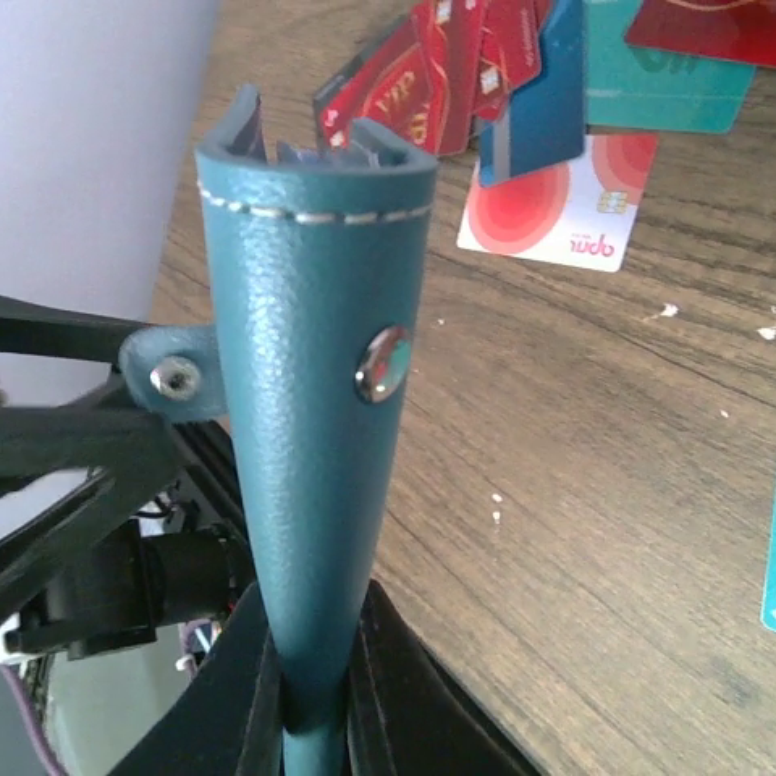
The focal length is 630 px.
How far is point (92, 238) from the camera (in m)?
0.621
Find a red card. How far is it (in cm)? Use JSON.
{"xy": [771, 33], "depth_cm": 21.2}
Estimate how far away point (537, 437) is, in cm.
27.9
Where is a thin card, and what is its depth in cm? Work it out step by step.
Position in the image: (639, 88)
Edges: (587, 66), (749, 66)
Size in pixels = 749 − 587 = 162 px
Physical size ≈ 6.1 cm
Depth = focal length × physical size ÷ size in pixels = 630 × 6.1 ÷ 162 = 23.7 cm
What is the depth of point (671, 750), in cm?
23.0
